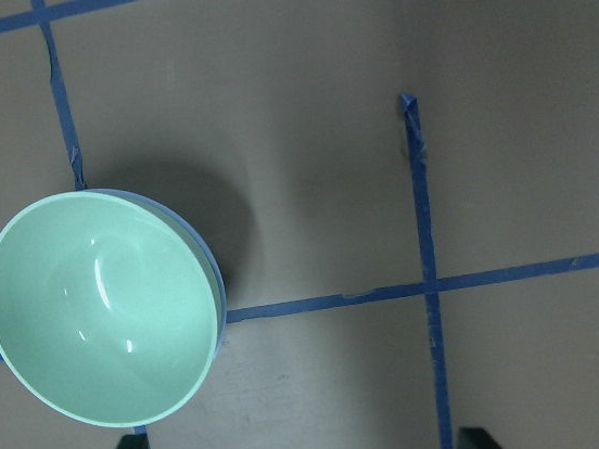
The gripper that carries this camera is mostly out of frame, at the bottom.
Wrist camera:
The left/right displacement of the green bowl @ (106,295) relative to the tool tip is 13 cm to the left.
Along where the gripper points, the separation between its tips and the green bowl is 23 cm.
